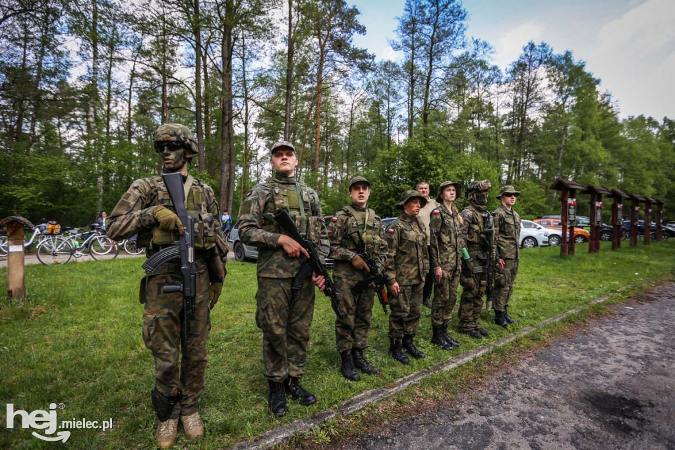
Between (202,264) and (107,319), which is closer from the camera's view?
(202,264)

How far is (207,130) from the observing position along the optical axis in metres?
19.5

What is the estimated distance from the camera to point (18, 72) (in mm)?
6594

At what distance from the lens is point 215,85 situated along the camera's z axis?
14.0m

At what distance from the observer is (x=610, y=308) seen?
6.07 meters

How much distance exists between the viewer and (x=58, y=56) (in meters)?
7.60

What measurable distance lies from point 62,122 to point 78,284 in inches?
168

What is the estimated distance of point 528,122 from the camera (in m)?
27.0

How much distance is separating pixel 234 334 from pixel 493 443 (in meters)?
3.30

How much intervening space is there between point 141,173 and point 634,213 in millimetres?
25352

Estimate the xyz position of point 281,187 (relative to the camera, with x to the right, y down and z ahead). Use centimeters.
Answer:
(-50, -34, 280)

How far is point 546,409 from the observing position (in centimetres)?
289

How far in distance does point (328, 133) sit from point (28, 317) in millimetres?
20364

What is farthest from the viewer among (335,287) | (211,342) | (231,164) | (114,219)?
(231,164)

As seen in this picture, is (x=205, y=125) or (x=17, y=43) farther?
(x=205, y=125)

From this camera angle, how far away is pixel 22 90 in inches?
253

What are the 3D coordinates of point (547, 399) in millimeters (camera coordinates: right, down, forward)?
(2056, 1707, 3061)

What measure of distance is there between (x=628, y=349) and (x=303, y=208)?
492cm

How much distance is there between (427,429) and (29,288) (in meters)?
7.23

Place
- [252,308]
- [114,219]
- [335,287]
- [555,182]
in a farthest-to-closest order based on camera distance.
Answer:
[555,182] → [252,308] → [335,287] → [114,219]

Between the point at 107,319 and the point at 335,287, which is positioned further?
the point at 107,319

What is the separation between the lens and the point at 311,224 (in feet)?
9.24

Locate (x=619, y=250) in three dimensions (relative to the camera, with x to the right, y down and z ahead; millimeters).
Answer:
(12328, 1108, 13641)
